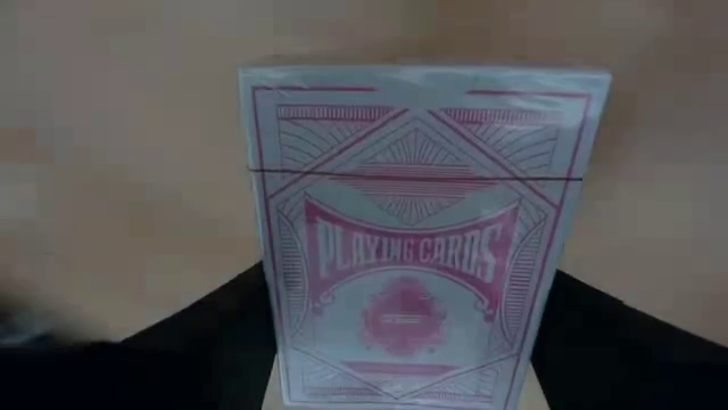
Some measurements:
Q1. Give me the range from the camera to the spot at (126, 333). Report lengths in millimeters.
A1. I'd estimate 194 mm.

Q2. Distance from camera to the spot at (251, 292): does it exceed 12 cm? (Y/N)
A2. N

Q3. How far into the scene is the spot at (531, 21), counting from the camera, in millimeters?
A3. Roughly 99 mm from the viewpoint.

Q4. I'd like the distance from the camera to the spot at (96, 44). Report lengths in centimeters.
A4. 13 cm or so.

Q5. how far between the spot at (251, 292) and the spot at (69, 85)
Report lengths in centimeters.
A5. Estimated: 12 cm.

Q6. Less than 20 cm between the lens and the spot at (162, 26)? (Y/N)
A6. Y

